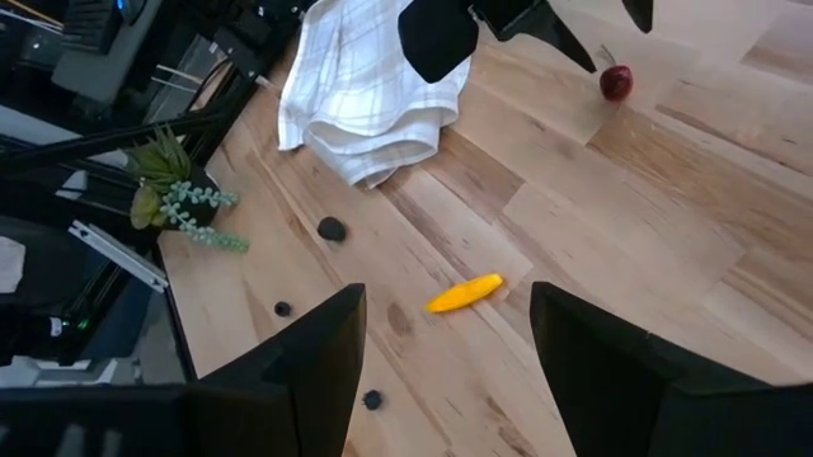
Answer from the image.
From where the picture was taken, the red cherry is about 28 cm away.
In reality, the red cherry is 2 cm wide.
